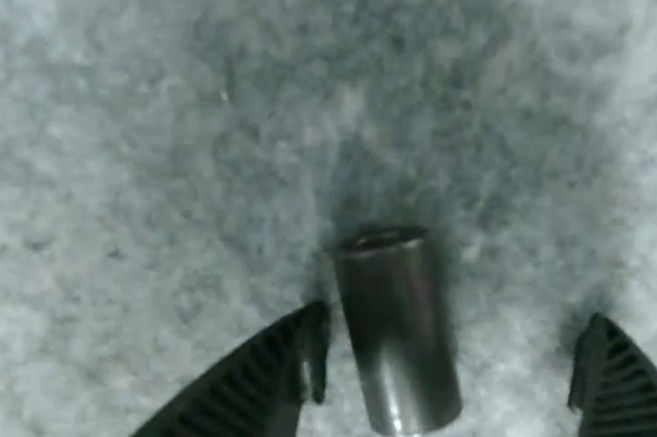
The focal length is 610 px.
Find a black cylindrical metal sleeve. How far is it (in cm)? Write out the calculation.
Pixel: (387, 271)
Opposite edges: (376, 231), (423, 434)
Size in pixels = √((423 − 376)² + (434 − 231)²) = 208 px
True size ≈ 3.7 cm
Depth = focal length × true size / size in pixels = 610 × 3.7 / 208 = 10.9 cm
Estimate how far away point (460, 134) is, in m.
0.11
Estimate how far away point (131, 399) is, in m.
0.12
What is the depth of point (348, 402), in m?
0.12
